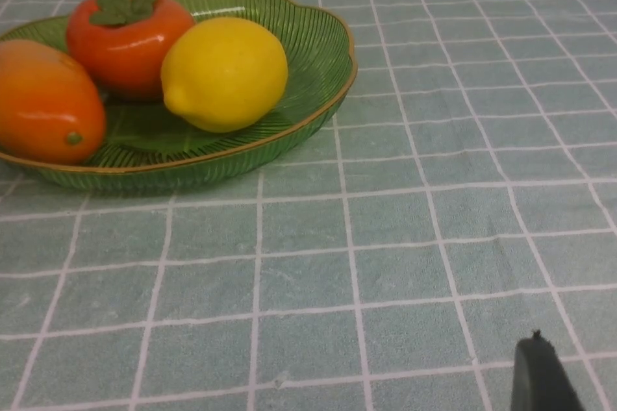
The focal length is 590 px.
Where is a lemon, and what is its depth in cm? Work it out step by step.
Position in the image: (225, 62)
Edge pixels: (194, 125), (255, 23)
Size in pixels = √((255 - 194)² + (125 - 23)²) = 119 px
Actual size ≈ 7.6 cm
Depth = focal length · actual size / size in pixels = 590 · 7.6 / 119 = 37.7 cm
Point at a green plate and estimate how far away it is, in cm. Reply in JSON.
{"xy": [158, 137], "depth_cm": 38.9}
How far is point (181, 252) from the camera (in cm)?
30.8
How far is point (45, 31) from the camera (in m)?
0.411
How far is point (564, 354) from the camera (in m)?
0.260
